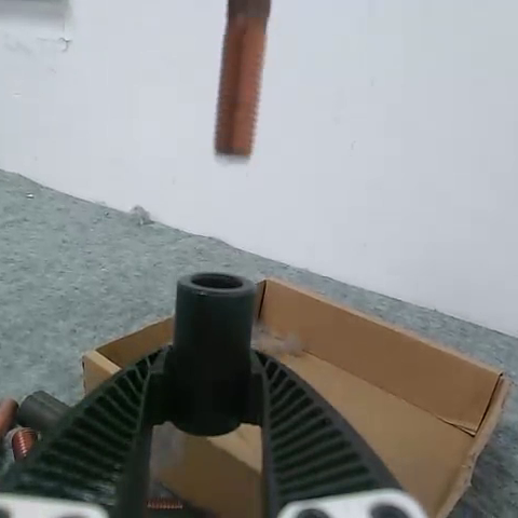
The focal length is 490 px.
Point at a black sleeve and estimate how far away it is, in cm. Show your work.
Location: (213, 351)
Opposite edges: (205, 435), (213, 272)
Apparent size = sqrt((213 - 205)^2 + (435 - 272)^2) = 163 px
Real size: about 3.8 cm
Depth = focal length * real size / apparent size = 490 * 3.8 / 163 = 11.4 cm
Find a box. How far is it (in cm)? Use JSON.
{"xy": [400, 356], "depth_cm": 30.1}
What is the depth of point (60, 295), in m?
0.386
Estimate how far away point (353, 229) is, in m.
0.477
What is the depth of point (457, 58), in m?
0.398
